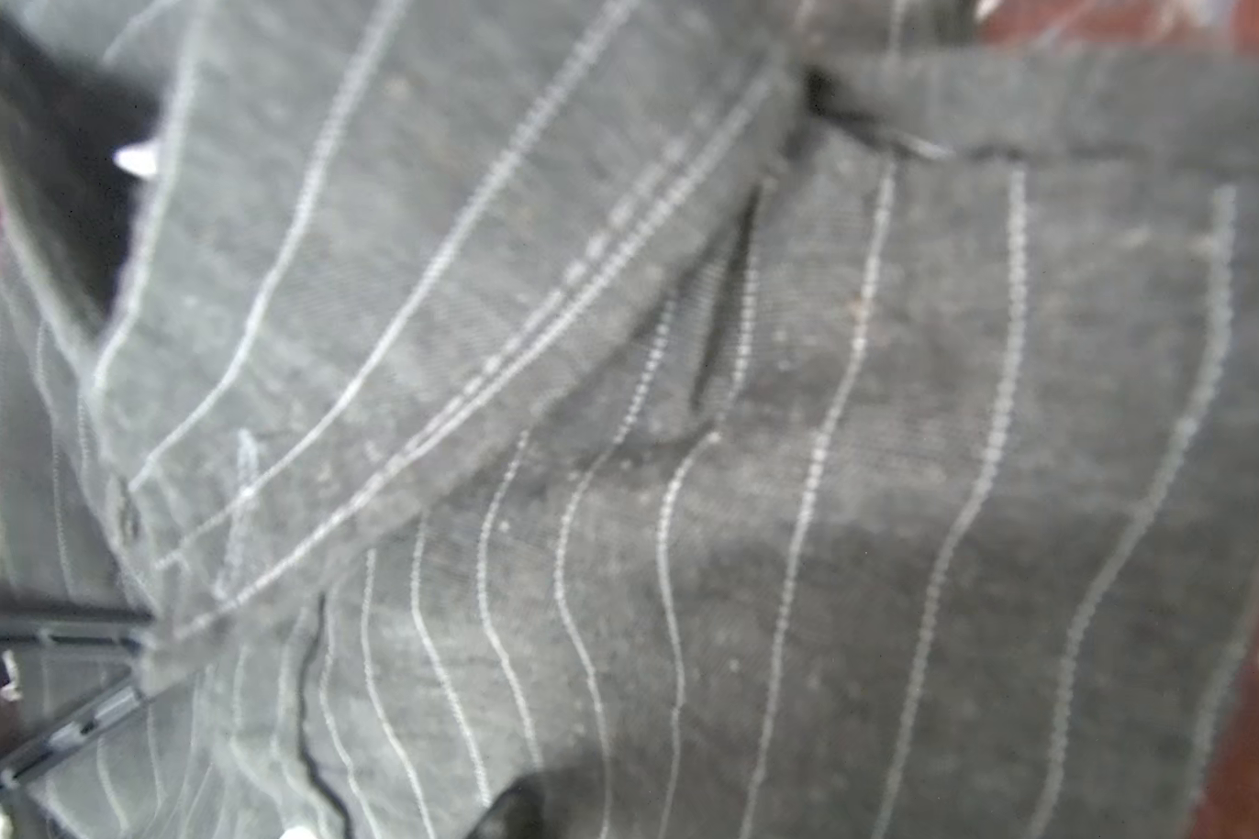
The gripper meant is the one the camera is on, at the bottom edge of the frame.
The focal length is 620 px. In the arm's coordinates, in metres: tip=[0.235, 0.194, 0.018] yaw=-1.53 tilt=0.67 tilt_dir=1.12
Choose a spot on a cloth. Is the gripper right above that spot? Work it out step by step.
Cloth: at (668, 408)
Where the gripper would land: (684, 818)
Error right in the image ≈ 0.008 m (measured in the arm's xy plane; from this camera angle, the point appears left of the landing spot)
Error up in the image ≈ 0.060 m
Image right, in the arm's axes = (cos(yaw), sin(yaw)) = (cos(-1.53), sin(-1.53)) = (0.041, -0.999)
Image up, in the arm's axes = (-sin(yaw), cos(yaw)) = (0.999, 0.041)
Move = error right × image right + error up × image up = 0.008 × (0.041, -0.999) + 0.060 × (0.999, 0.041) = (0.060, -0.006) m
New position = tip + move = (0.235, 0.194) + (0.060, -0.006) = (0.295, 0.188) m
Length of the move = √(0.060² + (-0.006)²) = 0.060 m
Lined up (within 0.02 m)? 0.060 ≥ 0.02, so no
